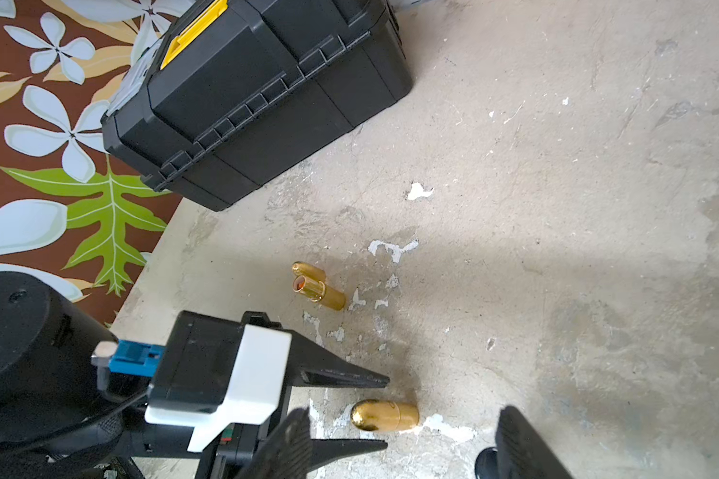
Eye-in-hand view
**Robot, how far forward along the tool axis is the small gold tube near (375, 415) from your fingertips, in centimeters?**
7.9 cm.

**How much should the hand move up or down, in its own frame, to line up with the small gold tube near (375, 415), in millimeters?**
Down 101 mm.

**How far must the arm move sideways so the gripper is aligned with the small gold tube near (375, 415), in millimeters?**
Left 18 mm.

